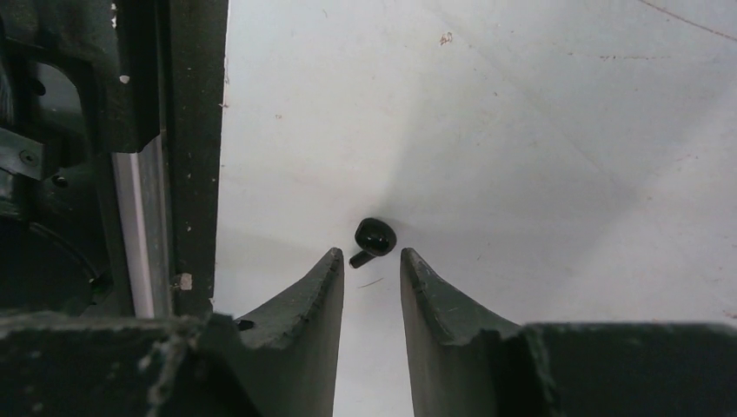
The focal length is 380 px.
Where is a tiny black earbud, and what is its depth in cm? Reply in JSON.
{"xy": [375, 234], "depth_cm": 16.5}
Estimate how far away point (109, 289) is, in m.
0.187
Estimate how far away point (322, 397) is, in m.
0.090
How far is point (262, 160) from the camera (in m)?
0.154
